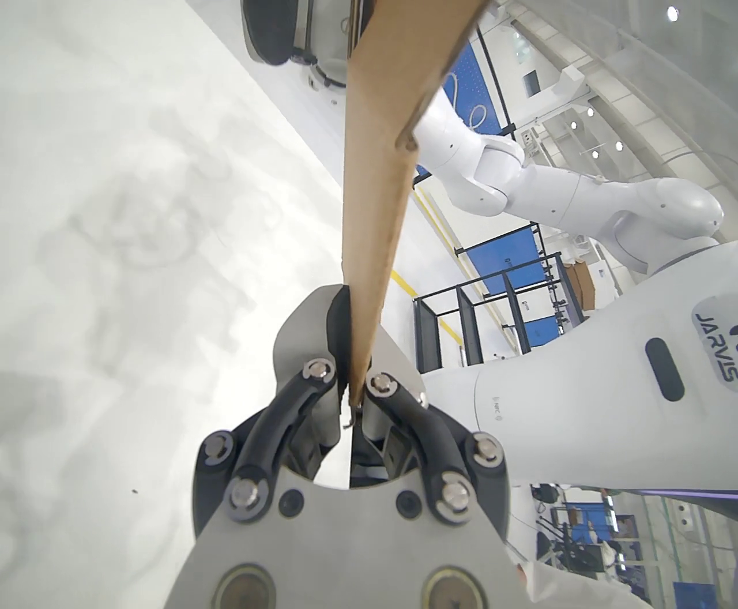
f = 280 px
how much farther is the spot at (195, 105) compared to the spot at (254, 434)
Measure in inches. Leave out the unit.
11.1
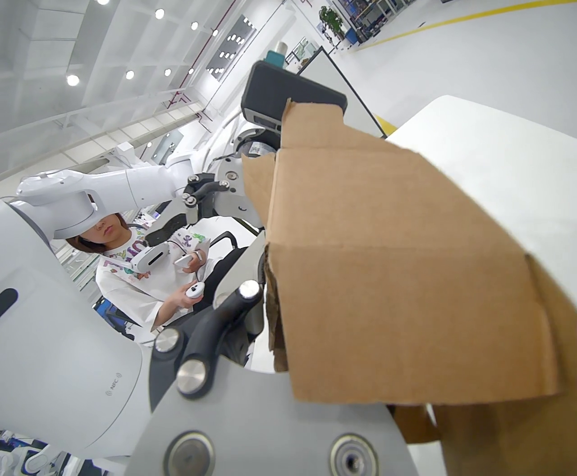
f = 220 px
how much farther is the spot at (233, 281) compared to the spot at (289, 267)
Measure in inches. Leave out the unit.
1.2
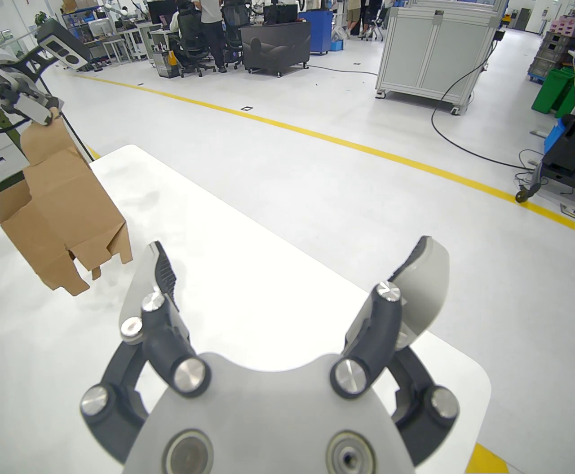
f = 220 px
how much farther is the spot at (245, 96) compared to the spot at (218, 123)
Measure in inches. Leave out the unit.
18.1
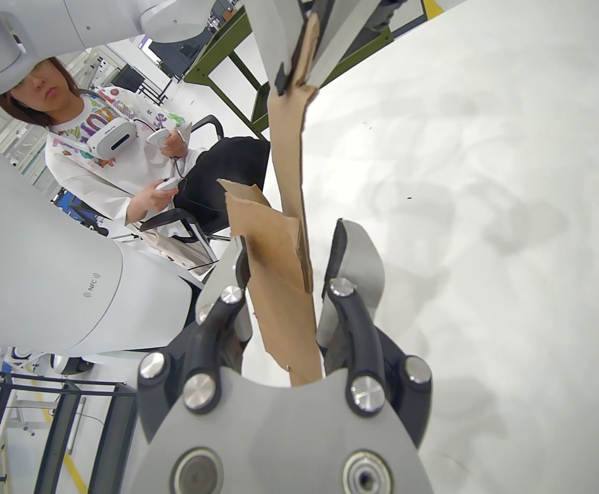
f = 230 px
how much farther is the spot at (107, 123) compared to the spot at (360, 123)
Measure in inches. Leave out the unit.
10.3
